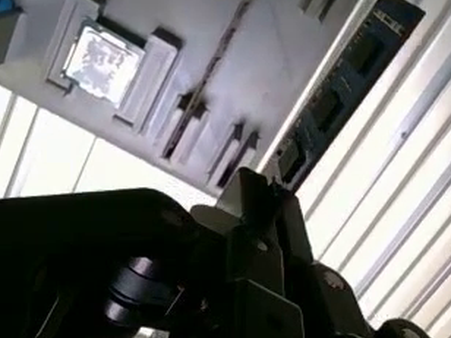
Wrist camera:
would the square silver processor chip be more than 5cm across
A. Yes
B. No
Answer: B
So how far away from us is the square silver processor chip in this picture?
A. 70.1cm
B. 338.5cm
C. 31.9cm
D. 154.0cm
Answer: C
